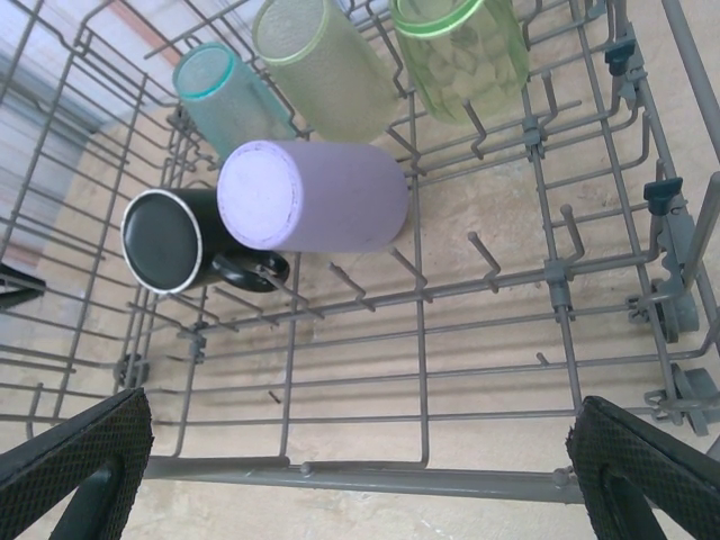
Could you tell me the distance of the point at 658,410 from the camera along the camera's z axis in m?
0.231

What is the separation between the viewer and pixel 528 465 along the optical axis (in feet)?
0.874

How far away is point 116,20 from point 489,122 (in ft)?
1.792

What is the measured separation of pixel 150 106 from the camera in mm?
723

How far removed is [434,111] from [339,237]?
0.127 meters

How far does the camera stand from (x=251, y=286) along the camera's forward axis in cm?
33.0

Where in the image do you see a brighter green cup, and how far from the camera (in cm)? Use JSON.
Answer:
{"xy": [456, 45], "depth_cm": 26.5}

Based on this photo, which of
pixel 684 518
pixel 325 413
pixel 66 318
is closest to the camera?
pixel 684 518

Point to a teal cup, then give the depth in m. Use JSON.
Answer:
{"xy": [225, 90], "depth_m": 0.338}

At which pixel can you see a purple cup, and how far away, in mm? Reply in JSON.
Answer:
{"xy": [309, 195], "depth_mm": 241}

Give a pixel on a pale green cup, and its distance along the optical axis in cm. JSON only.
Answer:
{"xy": [320, 57], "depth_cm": 28.4}

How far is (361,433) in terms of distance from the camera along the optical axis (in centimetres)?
32.6

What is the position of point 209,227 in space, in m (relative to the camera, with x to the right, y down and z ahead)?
(-0.108, -0.029, 0.323)

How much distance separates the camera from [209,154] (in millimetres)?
562

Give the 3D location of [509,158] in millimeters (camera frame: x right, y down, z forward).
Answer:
(114, -82, 332)

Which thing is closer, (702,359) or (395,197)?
(702,359)

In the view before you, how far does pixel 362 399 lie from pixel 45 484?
0.284 meters

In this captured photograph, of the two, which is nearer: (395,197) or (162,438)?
(395,197)

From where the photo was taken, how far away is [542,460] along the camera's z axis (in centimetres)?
26.3

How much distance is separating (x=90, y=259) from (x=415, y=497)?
21.86 inches

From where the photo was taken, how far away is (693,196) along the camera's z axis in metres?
0.275

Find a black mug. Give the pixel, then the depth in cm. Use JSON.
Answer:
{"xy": [169, 240], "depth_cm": 32.8}
